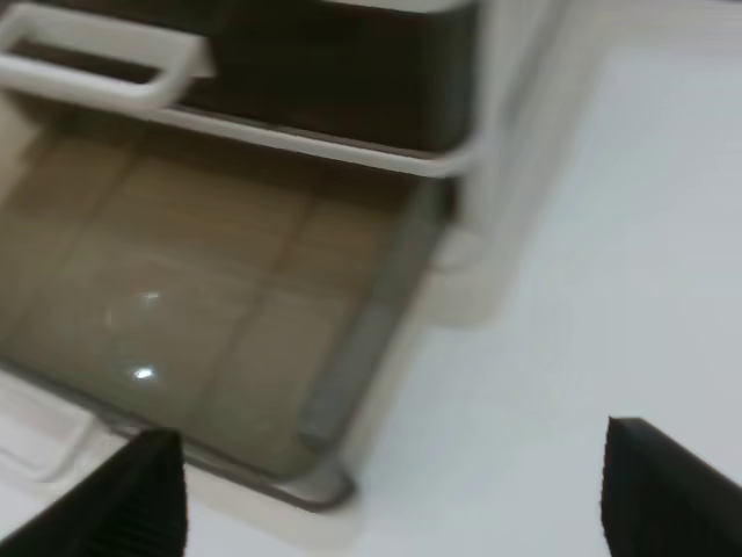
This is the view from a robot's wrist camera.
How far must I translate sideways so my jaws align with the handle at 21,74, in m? Left 0.179 metres.
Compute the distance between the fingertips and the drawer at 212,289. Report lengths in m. ~0.292 metres.
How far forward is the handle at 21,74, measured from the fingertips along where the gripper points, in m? ~0.295 metres.
